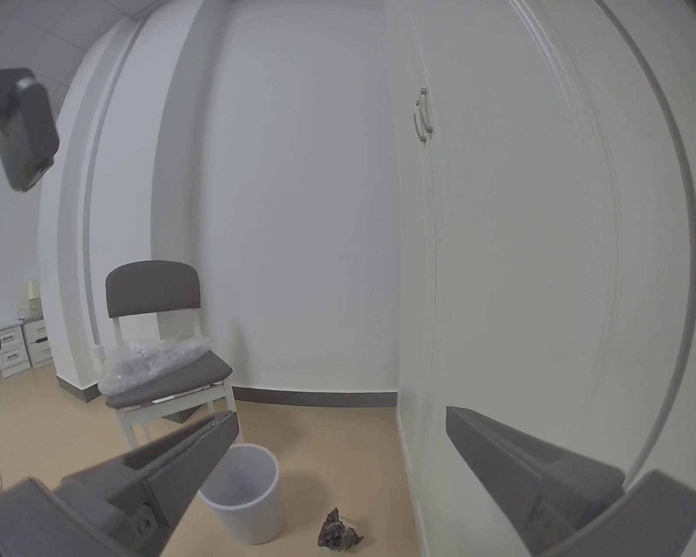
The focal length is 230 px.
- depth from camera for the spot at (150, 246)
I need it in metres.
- 0.791 metres.
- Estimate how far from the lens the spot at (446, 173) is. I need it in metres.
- 0.353 metres.
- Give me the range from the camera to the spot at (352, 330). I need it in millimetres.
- 1058 millimetres.
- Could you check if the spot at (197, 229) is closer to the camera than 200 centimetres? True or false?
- True.
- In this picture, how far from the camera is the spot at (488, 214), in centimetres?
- 24.5 centimetres.
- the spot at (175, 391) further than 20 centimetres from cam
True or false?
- True.
